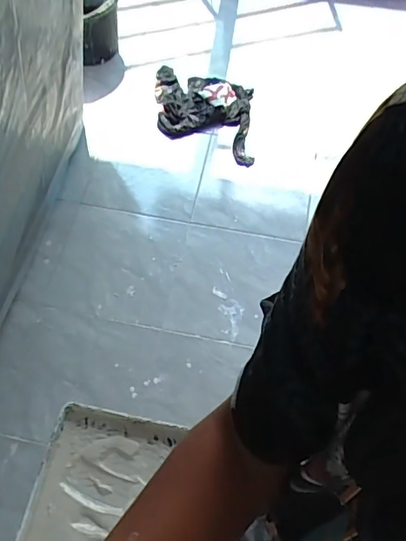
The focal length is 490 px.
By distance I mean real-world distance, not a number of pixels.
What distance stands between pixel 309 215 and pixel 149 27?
3.128 feet

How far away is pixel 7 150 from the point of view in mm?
1187

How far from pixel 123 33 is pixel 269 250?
0.993 metres

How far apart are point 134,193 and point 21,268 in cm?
46.4

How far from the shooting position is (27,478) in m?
1.344

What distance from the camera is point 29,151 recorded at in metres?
1.356

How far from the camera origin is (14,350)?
1.425 meters

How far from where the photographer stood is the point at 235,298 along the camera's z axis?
1.517 meters

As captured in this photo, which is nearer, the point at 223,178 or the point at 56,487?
the point at 56,487

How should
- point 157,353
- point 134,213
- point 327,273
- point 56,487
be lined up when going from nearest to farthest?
point 327,273 → point 56,487 → point 157,353 → point 134,213

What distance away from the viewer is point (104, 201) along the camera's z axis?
1.716 meters

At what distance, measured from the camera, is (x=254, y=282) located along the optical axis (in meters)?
1.547

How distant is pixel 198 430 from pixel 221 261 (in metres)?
1.219

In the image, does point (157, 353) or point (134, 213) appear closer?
point (157, 353)

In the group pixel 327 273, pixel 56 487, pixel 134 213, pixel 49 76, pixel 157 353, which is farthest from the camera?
pixel 134 213

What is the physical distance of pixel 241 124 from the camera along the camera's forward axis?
1737 millimetres

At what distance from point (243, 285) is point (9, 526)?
0.930 meters

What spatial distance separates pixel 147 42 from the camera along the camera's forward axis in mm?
1862

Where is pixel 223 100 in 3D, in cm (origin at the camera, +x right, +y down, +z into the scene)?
(7.5, -61.1, 177.2)

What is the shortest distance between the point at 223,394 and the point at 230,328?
0.203 m

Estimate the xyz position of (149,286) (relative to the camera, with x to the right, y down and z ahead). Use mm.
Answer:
(-170, 51, 1543)

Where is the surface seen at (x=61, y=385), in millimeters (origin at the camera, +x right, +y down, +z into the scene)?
(-411, 335, 1418)

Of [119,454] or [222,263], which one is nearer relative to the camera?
[119,454]
